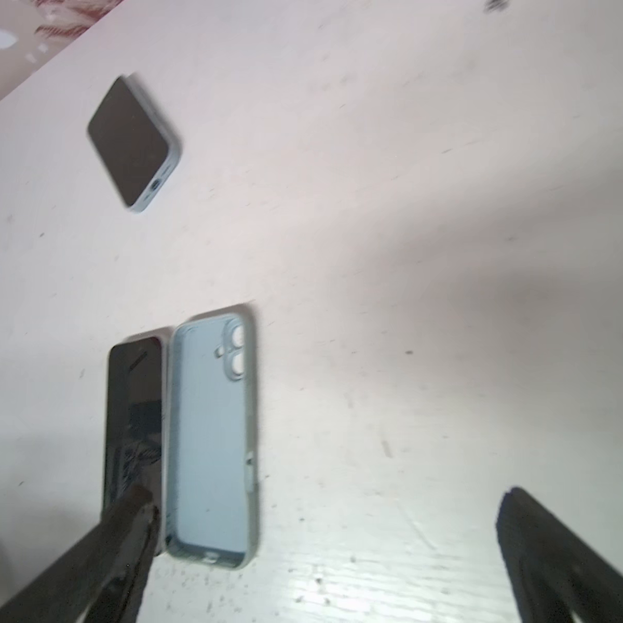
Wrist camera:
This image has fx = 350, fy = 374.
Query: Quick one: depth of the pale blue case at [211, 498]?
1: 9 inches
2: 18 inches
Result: 1
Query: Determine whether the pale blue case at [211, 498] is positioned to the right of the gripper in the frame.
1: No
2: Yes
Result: 1
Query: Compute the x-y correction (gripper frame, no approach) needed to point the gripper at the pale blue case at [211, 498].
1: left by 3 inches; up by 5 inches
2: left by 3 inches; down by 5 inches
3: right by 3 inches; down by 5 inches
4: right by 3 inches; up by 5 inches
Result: 2
